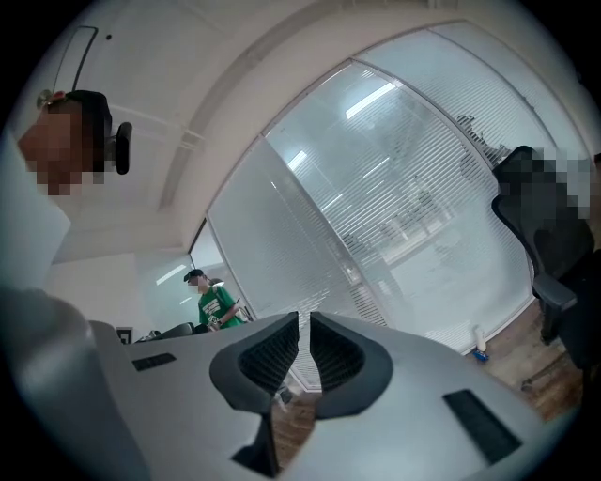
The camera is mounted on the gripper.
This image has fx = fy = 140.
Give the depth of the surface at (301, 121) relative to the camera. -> 79.0cm
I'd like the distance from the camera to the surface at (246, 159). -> 103.2cm
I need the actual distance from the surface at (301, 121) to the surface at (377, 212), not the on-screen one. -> 77.6cm
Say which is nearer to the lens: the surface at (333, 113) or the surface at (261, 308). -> the surface at (333, 113)
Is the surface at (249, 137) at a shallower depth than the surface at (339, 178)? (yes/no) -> no
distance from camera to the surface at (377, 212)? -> 67.0cm
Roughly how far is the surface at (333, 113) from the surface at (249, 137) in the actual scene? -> 70.8cm
